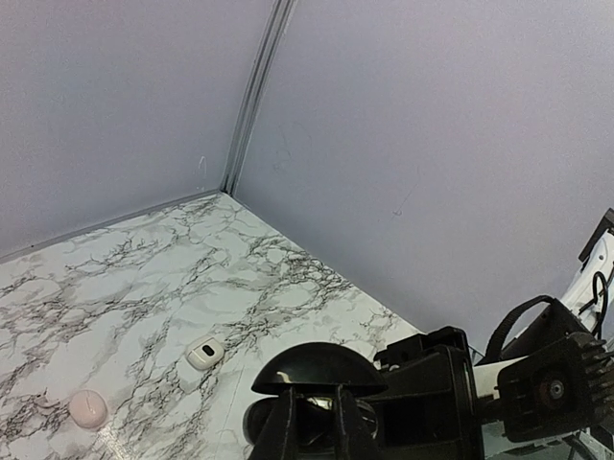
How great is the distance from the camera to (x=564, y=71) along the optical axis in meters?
0.403

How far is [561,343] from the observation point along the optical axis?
0.089 m

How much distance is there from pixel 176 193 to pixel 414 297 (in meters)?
0.621

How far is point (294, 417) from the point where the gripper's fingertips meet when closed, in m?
0.019

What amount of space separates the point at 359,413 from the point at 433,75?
626 millimetres

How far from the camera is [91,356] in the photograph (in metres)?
0.361

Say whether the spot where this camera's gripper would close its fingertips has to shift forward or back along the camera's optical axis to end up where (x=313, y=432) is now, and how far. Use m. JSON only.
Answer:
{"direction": "back", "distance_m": 0.021}

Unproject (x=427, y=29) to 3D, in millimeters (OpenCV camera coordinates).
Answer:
(223, -404, 515)

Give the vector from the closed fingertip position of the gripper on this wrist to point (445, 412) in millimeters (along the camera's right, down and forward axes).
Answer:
(63, 31, 38)

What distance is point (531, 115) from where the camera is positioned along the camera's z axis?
0.465 meters

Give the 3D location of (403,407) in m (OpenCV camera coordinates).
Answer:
(0.047, 0.088, 0.147)

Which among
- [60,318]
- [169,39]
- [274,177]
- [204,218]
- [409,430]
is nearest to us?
[409,430]

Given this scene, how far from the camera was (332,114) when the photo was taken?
2.239ft

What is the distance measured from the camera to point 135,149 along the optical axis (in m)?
0.586

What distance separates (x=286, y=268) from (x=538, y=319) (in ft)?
1.755

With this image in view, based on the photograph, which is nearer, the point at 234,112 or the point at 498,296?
the point at 498,296

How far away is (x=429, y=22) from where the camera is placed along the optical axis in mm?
508

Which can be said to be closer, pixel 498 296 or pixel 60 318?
pixel 60 318

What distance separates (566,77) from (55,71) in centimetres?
86.3

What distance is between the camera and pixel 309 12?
2.062 ft

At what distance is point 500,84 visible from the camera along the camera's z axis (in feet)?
1.571

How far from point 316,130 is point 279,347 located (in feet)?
1.563

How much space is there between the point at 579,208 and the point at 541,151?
129 millimetres

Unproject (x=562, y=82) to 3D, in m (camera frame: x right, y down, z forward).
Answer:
(0.443, -0.273, 0.411)

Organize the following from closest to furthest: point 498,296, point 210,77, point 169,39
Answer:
point 169,39 < point 498,296 < point 210,77

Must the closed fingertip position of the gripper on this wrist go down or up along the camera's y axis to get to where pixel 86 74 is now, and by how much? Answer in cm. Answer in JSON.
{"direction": "up", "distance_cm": 32.8}

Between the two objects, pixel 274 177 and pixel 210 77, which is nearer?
pixel 210 77
